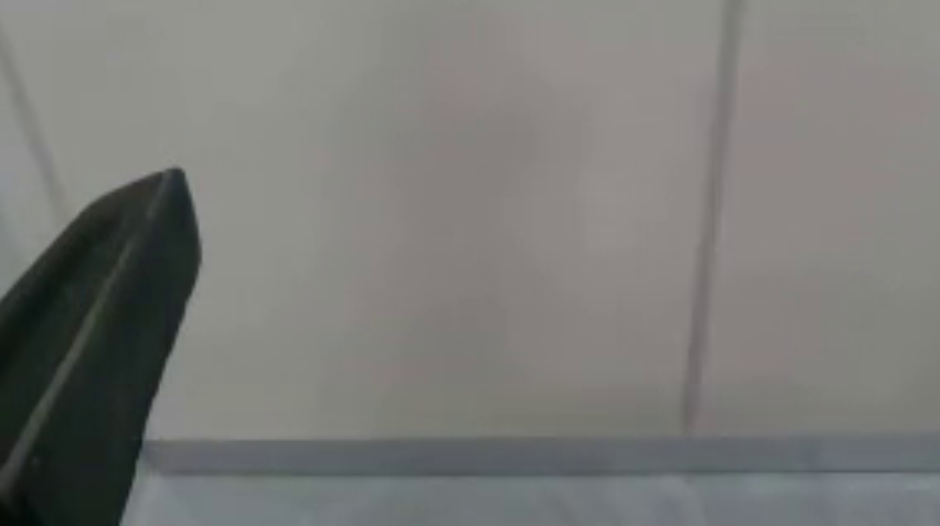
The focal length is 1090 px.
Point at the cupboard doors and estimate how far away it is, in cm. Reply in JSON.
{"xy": [431, 38], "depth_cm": 58.3}
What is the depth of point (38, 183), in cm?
63.7
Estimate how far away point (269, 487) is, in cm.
90.1
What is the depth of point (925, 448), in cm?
88.1
